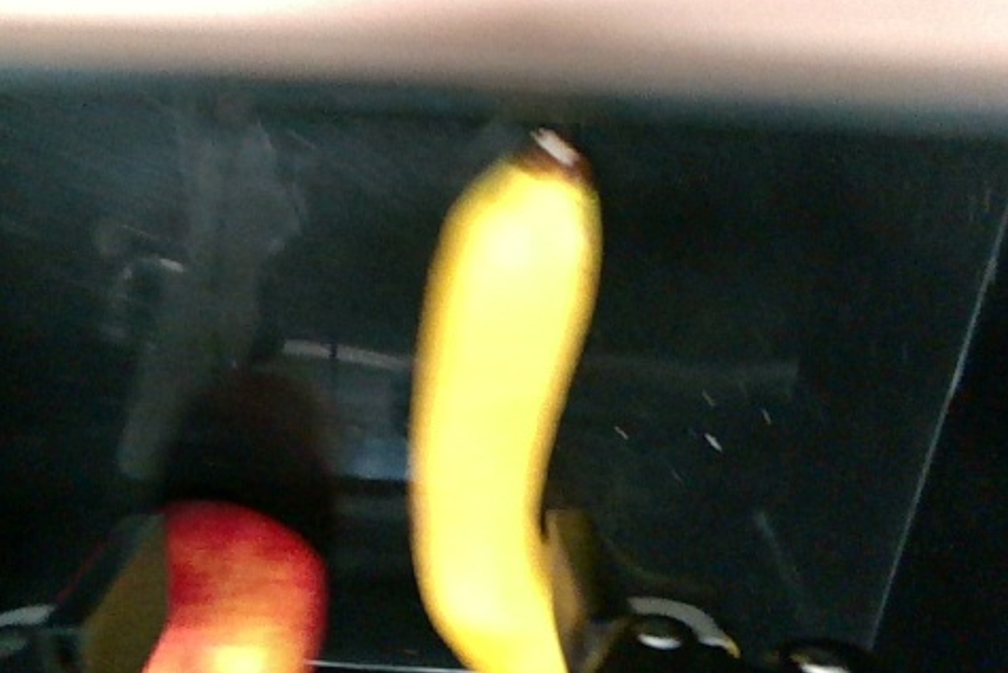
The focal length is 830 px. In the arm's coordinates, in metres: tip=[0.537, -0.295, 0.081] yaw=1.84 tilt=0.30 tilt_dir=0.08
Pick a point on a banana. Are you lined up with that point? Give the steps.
Banana: at (501, 417)
Where the gripper would land: (391, 343)
Gap right in the image ≈ 0.030 m
Gap up in the image ≈ 0.000 m
Image right, in the arm's axes = (cos(yaw), sin(yaw)) = (cos(1.84), sin(1.84)) = (-0.266, 0.964)
Image up, in the arm's axes = (-sin(yaw), cos(yaw)) = (-0.964, -0.266)
Move = gap right * image right + gap up * image up = 0.030 * (-0.266, 0.964) + 0.000 * (-0.964, -0.266) = (-0.008, 0.029) m
New position = tip + move = (0.537, -0.295) + (-0.008, 0.029) = (0.529, -0.266) m
Length of the move = sqrt((-0.008)^2 + 0.029^2) = 0.030 m
Lined up (within 0.02 m)? 0.030 >= 0.02, so no
